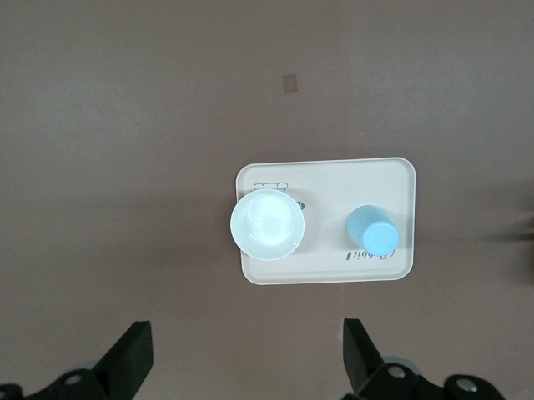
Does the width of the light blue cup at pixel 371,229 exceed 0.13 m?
no
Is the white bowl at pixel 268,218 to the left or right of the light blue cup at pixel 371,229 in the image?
left
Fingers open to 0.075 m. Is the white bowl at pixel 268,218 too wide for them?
yes
